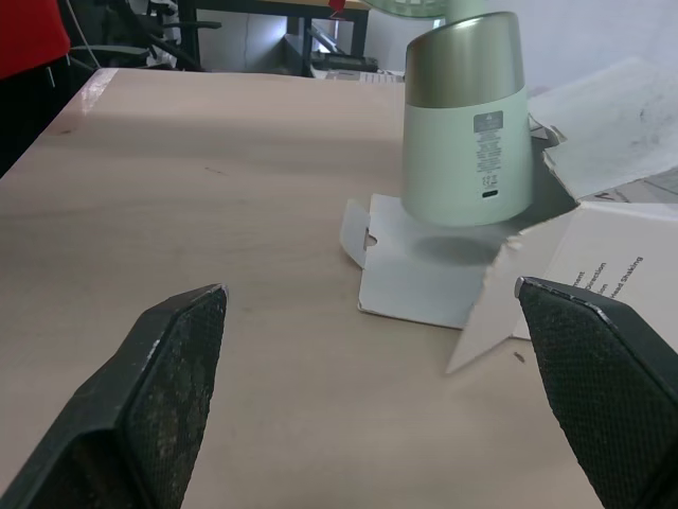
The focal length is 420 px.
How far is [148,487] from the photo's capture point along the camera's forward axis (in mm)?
61

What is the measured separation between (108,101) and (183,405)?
1.829 ft

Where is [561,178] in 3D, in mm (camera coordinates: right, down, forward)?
(103, -38, 193)

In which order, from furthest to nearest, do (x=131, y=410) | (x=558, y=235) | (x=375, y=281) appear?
(x=375, y=281) → (x=558, y=235) → (x=131, y=410)

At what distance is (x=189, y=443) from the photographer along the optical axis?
0.243ft

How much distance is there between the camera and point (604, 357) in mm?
69

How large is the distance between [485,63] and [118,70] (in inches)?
23.77

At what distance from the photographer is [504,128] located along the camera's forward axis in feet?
0.706

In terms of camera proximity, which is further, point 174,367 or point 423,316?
point 423,316

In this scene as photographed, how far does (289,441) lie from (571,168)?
17.7cm

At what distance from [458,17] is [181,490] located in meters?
0.227

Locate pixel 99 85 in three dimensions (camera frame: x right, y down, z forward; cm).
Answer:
(-32.1, -23.5, 55.7)

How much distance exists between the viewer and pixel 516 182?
0.227 meters

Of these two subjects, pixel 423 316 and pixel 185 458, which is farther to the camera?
pixel 423 316

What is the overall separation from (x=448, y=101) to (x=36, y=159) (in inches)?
14.06

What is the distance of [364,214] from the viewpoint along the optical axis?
31.1cm

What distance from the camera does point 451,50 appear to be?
206 mm

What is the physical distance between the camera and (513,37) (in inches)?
8.17

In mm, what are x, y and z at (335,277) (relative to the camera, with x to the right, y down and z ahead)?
(-3, 11, 268)

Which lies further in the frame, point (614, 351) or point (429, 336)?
point (429, 336)

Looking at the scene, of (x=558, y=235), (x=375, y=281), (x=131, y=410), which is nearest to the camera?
(x=131, y=410)

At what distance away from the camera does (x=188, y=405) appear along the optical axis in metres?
0.074

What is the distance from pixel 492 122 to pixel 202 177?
0.813 feet
